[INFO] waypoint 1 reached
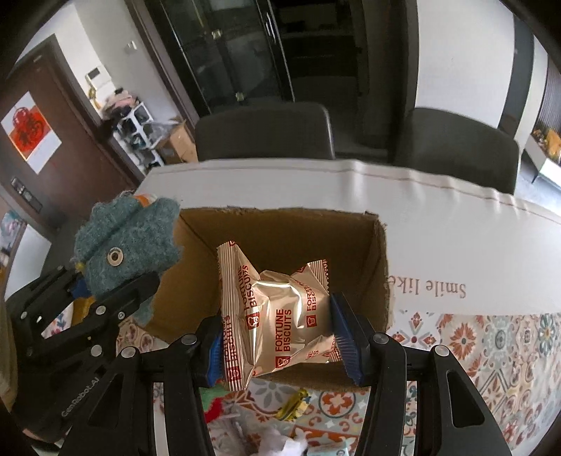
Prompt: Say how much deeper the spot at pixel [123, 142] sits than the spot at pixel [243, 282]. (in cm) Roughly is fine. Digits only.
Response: 125

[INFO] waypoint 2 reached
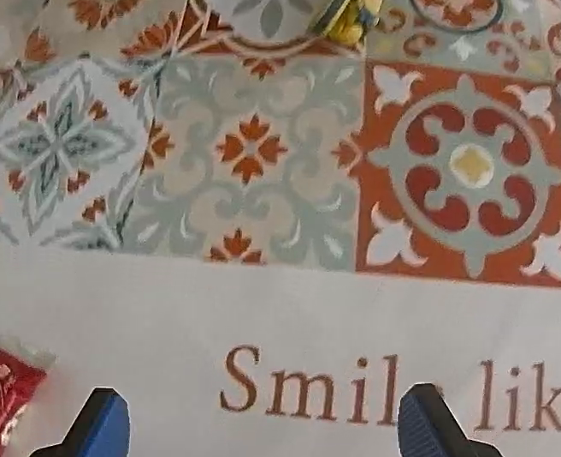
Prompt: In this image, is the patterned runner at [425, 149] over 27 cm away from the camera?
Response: No

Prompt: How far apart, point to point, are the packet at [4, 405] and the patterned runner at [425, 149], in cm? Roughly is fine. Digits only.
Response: 20

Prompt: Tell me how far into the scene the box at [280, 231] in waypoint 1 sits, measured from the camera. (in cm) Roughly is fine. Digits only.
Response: 23

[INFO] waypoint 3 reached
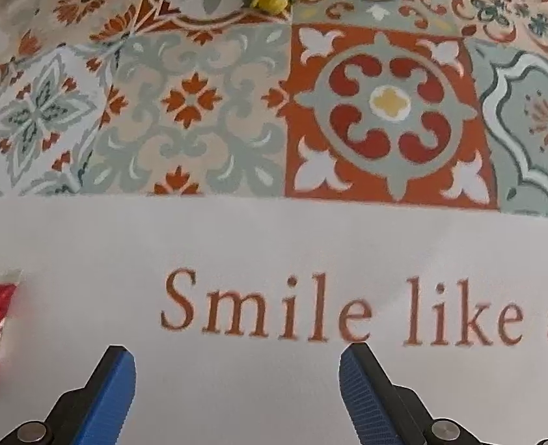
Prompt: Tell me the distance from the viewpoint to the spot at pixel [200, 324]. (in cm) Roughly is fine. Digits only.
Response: 15

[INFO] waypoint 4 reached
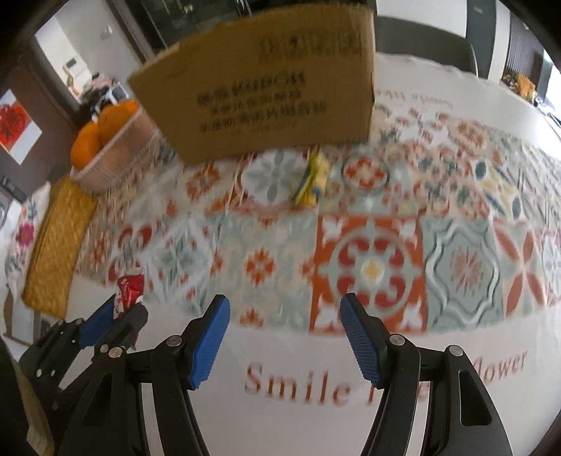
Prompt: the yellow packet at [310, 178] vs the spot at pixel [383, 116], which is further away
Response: spot at pixel [383, 116]

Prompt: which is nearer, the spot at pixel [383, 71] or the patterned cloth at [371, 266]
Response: patterned cloth at [371, 266]

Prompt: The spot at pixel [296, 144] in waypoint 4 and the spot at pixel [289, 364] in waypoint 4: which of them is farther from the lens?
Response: spot at pixel [296, 144] in waypoint 4

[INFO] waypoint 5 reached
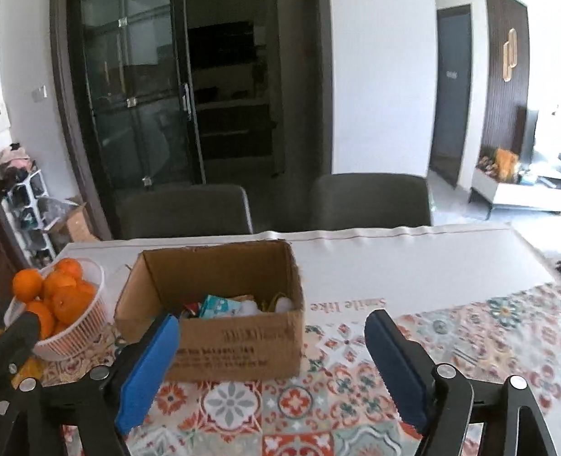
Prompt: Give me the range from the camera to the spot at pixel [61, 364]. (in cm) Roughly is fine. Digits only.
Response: 36

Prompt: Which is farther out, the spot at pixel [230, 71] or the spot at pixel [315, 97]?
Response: spot at pixel [230, 71]

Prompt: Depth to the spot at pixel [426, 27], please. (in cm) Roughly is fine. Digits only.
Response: 106

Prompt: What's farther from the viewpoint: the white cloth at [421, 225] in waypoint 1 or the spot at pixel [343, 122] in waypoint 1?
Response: spot at pixel [343, 122] in waypoint 1

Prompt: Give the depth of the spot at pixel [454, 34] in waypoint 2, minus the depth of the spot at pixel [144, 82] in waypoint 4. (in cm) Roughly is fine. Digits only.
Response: 10

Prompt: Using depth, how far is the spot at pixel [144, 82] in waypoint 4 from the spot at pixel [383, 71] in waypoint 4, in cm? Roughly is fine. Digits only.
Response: 41

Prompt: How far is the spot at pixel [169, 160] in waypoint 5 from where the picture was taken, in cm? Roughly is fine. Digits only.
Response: 154

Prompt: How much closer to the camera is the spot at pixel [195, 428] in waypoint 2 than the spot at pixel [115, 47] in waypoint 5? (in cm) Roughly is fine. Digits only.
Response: 97

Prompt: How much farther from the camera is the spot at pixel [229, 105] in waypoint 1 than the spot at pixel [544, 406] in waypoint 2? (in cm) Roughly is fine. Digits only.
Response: 114

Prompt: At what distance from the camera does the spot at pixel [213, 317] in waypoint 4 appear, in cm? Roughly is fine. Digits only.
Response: 9

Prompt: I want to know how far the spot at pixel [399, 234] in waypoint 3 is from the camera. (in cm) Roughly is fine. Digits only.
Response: 15

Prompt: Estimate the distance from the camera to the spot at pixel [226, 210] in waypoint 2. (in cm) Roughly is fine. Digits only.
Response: 21

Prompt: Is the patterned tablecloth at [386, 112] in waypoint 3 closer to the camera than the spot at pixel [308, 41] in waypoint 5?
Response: Yes

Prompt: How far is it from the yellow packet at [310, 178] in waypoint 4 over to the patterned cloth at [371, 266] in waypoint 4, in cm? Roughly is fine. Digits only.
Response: 9

